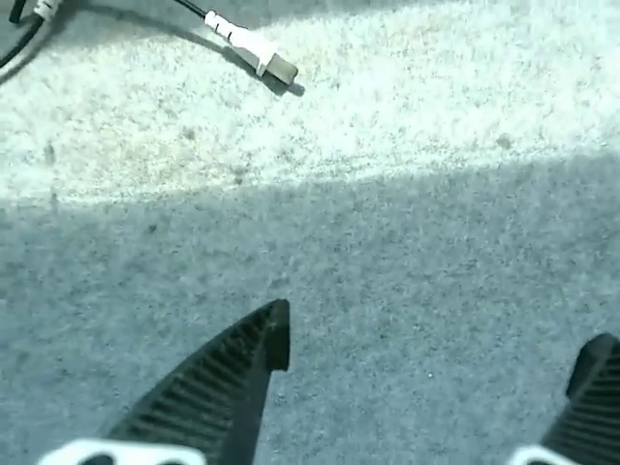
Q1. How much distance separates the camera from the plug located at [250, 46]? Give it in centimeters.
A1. 24.5

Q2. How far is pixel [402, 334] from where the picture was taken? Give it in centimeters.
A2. 24.0

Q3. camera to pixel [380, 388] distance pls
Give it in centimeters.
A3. 24.0

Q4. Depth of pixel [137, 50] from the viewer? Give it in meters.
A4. 0.243

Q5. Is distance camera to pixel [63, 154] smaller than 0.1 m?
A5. No

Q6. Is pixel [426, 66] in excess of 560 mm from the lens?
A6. No

